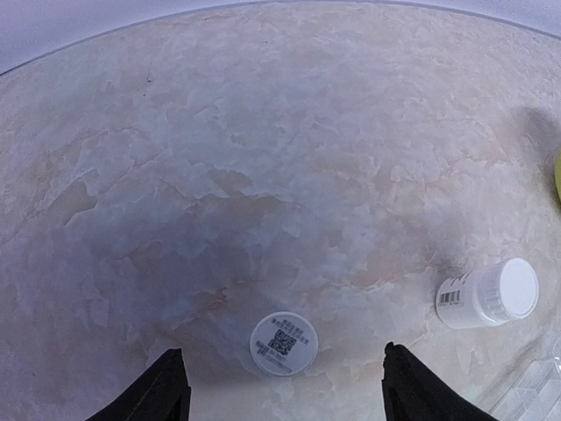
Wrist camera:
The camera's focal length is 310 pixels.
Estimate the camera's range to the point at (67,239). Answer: 0.169 m, roughly.
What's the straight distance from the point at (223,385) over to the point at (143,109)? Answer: Roughly 0.195 m.
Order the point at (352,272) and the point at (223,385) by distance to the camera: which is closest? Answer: the point at (223,385)
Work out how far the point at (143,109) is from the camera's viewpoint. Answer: The camera is 0.209 m from the point at (143,109).
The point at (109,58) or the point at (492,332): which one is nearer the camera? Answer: Pretty sure it's the point at (492,332).
